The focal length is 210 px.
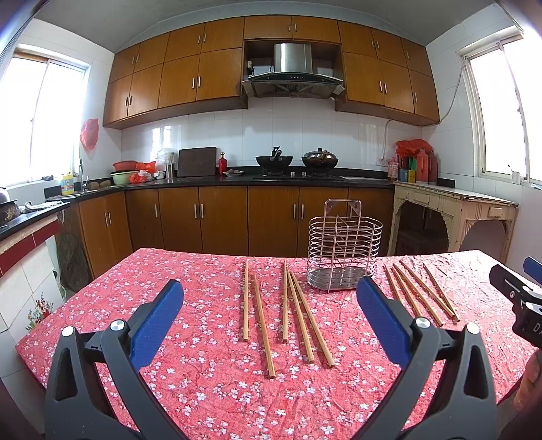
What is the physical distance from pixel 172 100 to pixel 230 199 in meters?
1.13

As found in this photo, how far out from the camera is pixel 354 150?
1951 mm

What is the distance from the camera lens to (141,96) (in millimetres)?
1523

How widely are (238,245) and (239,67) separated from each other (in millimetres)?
1540

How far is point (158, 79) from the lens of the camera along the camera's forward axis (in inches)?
58.25

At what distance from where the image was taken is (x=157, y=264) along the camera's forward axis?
465mm

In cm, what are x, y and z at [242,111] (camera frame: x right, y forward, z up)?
(-28.4, 191.2, 109.8)

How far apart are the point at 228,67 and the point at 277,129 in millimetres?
791

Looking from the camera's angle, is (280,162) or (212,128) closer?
(280,162)

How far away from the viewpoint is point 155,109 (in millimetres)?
1563

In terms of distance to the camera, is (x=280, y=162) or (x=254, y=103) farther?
(x=254, y=103)

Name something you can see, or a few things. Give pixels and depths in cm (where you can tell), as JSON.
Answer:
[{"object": "wire utensil basket", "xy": [343, 247]}, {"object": "cream side table", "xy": [454, 206]}, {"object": "red floral tablecloth", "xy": [203, 388], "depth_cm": 17.1}]

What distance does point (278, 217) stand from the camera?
1557 mm

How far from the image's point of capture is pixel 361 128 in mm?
1894

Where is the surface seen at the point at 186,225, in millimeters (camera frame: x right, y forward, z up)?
(-676, 1594, -43)

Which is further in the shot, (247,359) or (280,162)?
(280,162)

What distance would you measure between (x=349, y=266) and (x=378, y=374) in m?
0.29

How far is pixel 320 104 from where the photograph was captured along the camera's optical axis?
1859 mm
